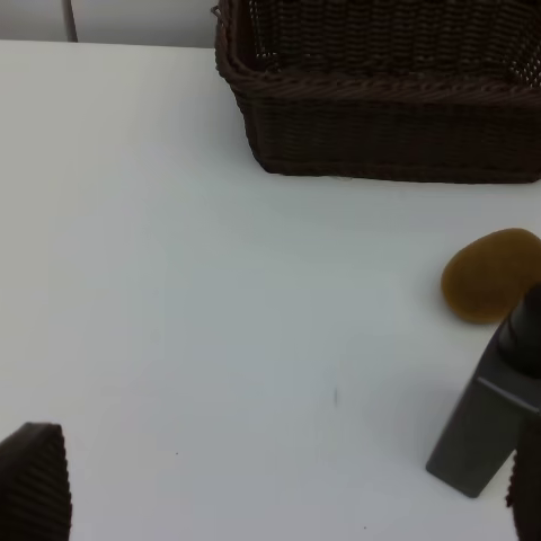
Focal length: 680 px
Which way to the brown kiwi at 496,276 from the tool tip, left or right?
right

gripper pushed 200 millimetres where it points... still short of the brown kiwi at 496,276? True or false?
True.

